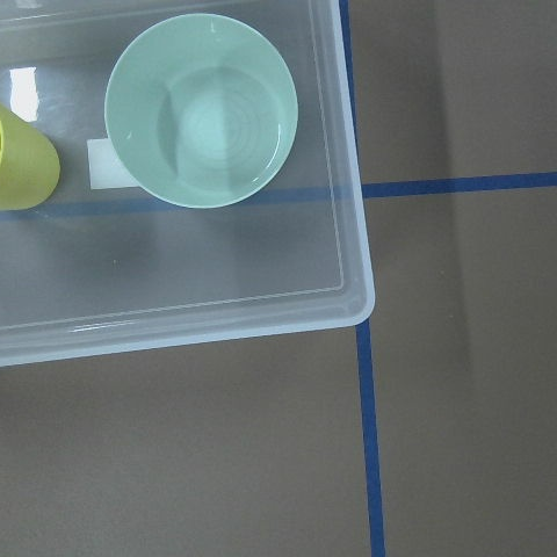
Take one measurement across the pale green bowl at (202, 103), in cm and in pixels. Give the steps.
Physical size ≈ 12.0 cm
Edges: (105, 110), (297, 110)
Apparent size = 297 - 105 = 192 px
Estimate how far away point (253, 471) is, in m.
0.384
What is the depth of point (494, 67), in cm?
38.3
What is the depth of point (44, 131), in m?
0.380
